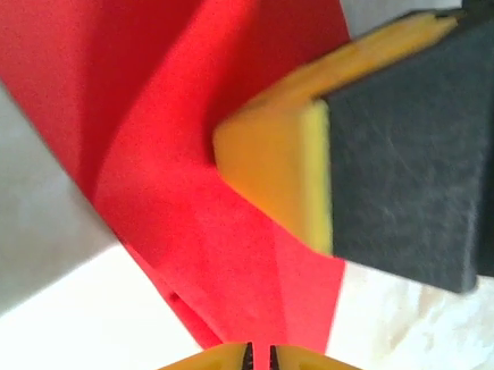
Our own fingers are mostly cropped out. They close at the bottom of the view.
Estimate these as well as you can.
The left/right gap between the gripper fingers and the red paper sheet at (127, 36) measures 3.2 cm left.
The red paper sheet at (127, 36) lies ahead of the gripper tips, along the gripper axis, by 4.2 cm.
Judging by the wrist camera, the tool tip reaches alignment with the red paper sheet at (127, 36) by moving up.
